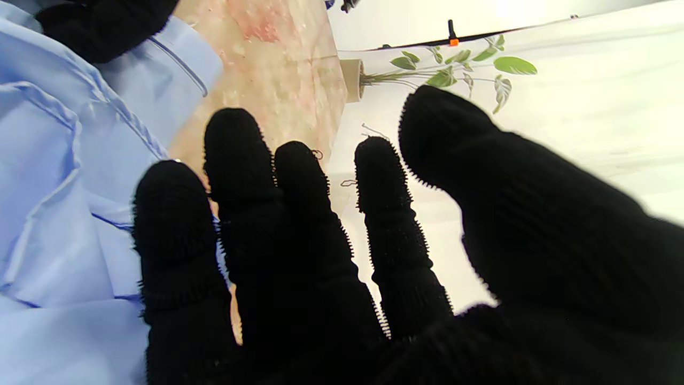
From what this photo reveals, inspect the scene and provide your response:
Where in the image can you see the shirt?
(64, 214)

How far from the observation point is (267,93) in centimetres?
41.0

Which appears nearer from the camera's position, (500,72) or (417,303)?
(417,303)

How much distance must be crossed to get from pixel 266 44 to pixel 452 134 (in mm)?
419

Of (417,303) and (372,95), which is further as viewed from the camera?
(372,95)

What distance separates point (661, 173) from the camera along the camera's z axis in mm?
417

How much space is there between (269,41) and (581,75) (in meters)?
0.627

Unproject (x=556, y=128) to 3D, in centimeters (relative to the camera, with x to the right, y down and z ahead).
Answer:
(38.3, -11.6, 52.5)

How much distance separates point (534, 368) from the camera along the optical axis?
0.045m

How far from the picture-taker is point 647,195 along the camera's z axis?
40.3 cm

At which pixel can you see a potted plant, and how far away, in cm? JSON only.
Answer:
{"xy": [454, 67], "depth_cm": 75.0}

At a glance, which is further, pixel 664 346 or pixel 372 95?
pixel 372 95

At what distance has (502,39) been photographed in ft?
2.559

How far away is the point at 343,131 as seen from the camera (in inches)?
27.55

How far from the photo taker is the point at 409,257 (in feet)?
0.333

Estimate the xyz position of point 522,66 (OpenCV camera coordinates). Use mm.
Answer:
(413, -292, 675)

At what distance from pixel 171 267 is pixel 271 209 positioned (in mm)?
32

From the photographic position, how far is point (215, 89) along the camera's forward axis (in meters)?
0.305

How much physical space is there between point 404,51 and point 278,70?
0.577 metres
